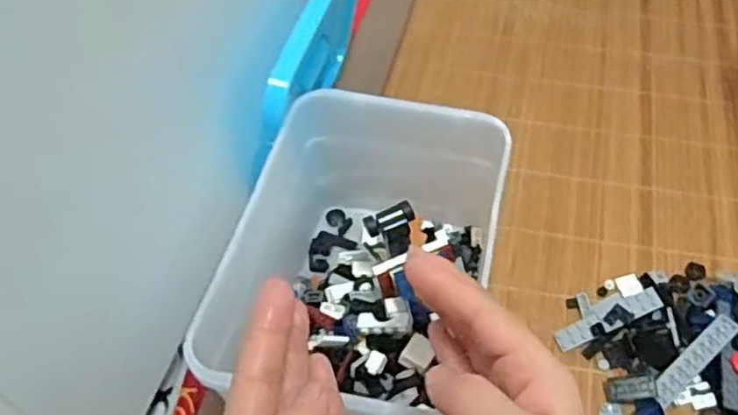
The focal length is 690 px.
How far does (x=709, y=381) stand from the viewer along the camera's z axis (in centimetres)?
44.5

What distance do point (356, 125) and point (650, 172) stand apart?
0.259m

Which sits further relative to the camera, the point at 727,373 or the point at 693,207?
the point at 693,207

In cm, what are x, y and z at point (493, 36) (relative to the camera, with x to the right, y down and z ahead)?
(12.7, -17.4, 68.9)

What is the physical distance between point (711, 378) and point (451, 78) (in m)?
0.354

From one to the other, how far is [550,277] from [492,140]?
125 mm

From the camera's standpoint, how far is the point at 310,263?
1.751ft

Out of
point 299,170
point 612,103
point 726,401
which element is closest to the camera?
point 726,401

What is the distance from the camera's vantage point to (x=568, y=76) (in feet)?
2.118

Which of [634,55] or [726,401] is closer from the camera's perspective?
[726,401]

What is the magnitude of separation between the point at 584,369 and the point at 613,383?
0.021 metres

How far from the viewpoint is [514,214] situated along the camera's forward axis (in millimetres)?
552

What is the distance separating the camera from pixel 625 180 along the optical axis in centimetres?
56.1

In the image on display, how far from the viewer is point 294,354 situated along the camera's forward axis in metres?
0.330

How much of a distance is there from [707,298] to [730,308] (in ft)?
0.056

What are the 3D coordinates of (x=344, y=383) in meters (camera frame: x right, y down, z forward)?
(-0.012, 0.098, 0.397)

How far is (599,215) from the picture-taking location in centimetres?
54.5

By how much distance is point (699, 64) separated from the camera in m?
0.638

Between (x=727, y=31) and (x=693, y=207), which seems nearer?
(x=693, y=207)

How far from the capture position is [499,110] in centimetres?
62.8

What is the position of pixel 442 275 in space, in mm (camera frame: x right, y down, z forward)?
(33, 30, 304)

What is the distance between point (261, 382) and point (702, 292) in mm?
339

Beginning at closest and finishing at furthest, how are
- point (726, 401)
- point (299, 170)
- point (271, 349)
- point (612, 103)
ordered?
point (271, 349), point (726, 401), point (299, 170), point (612, 103)
